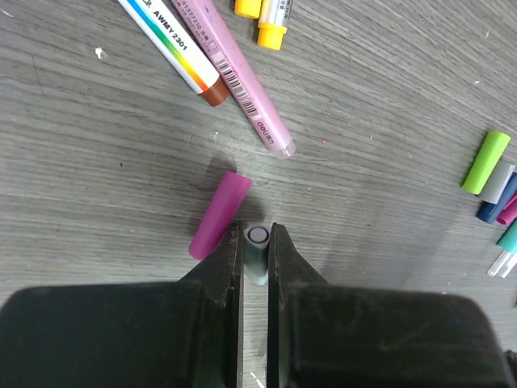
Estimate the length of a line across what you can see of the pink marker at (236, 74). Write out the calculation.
Actual span ≈ 1.0 cm
Edges: (226, 81), (249, 66)
Span in the image = √((249 - 226)² + (81 - 66)²) = 27 px
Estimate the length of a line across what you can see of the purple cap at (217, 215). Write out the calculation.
Actual span ≈ 1.1 cm
Edges: (207, 211), (230, 222)
Span in the image = √((230 - 207)² + (222 - 211)²) = 25 px
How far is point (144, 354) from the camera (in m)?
0.030
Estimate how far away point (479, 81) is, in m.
0.181
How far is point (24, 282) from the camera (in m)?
0.122
